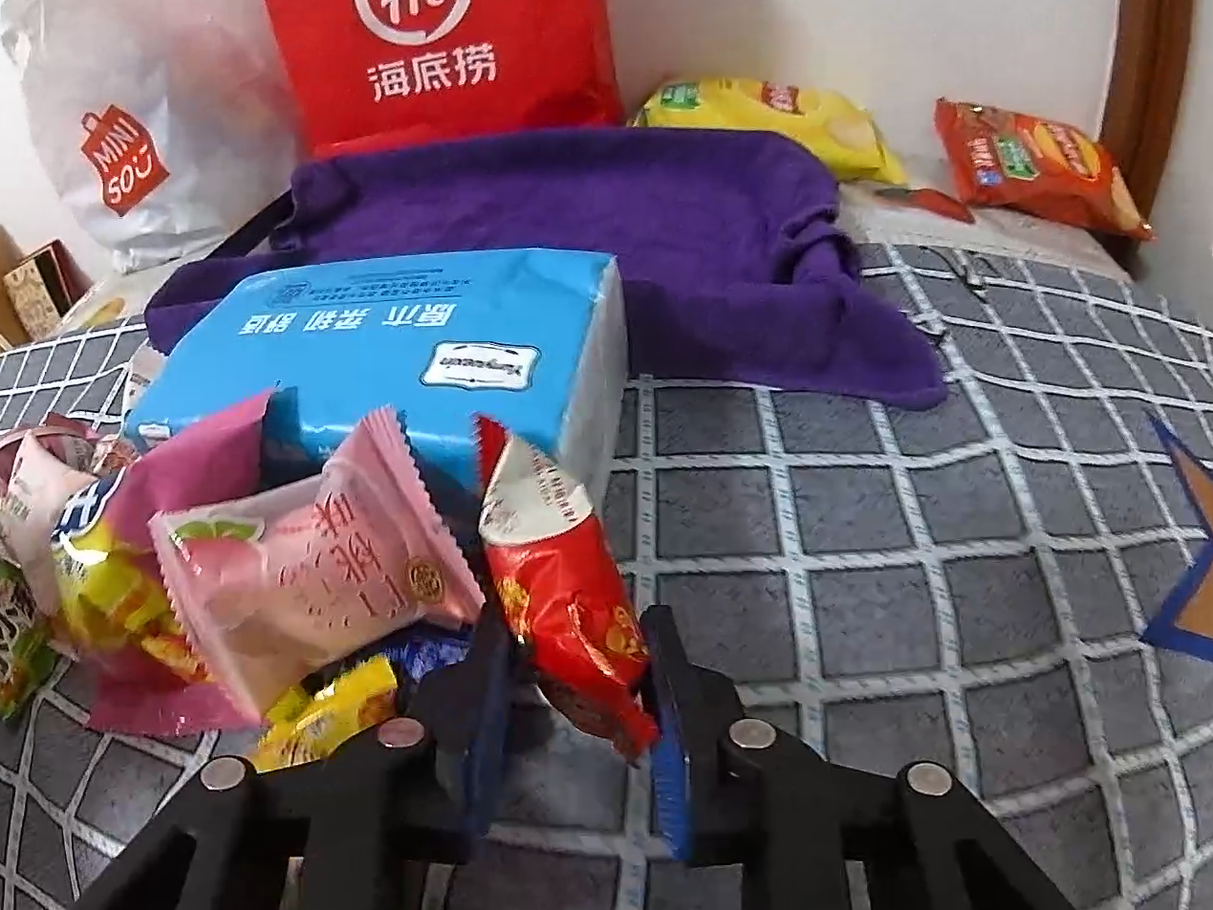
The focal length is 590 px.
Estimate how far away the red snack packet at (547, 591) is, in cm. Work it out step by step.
True size: about 2.2 cm
Endpoints: (503, 607), (616, 567)
Size in pixels = sqrt((616 - 503)^2 + (607 - 567)^2) = 120 px
Distance from the camera = focal length * true size / size in pixels = 590 * 2.2 / 120 = 10.8 cm
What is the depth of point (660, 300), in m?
0.192
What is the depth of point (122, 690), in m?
0.134
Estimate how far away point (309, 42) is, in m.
0.301
